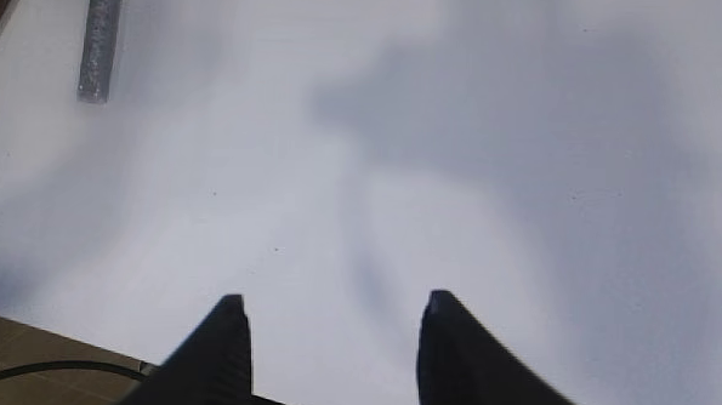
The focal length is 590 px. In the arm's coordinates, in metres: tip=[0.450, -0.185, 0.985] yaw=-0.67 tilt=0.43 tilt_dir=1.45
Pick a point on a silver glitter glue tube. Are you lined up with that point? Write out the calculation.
Silver glitter glue tube: pixel (97, 89)
Going straight down, the gripper lands at: (411, 206)
Error right in the image ≈ -0.184 m
Error up in the image ≈ 0.066 m
Image right, in the arm's axes = (cos(yaw), sin(yaw)) = (cos(-0.67), sin(-0.67)) = (0.784, -0.621)
Image up, in the arm's axes = (-sin(yaw), cos(yaw)) = (0.621, 0.784)
Move = error right · image right + error up · image up = -0.184 · (0.784, -0.621) + 0.066 · (0.621, 0.784) = (-0.103, 0.166) m
New position = tip + move = (0.450, -0.185) + (-0.103, 0.166) = (0.347, -0.019) m
Distance to move = √((-0.103)² + 0.166²) = 0.195 m
Lined up (within 0.02 m)? 0.195 ≥ 0.02, so no
